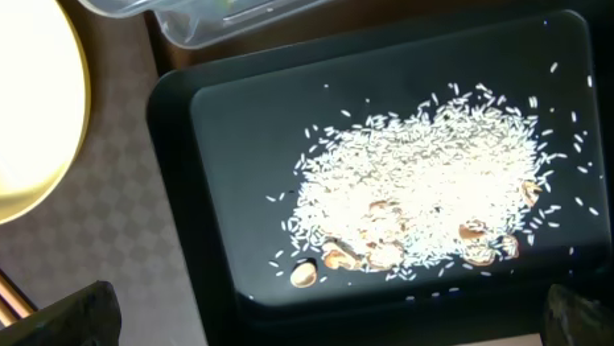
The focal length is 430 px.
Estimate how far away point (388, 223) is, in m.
0.28
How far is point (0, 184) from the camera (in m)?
0.29
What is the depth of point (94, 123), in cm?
28.0
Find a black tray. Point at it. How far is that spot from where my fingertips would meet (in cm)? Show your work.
Where the fingertips would meet: at (324, 321), depth ≈ 9.5 cm
Black tray: at (230, 140), depth ≈ 27.5 cm
Forward = object depth − fingertip depth = 27.5 − 9.5 = 18.0 cm
Right of the fingertips ≈ -6.0 cm
Down from the fingertips ≈ -5.0 cm
Total distance = √(forward² + right² + down²) = √(18.0² + (-6.0)² + (-5.0)²) = 19.6 cm
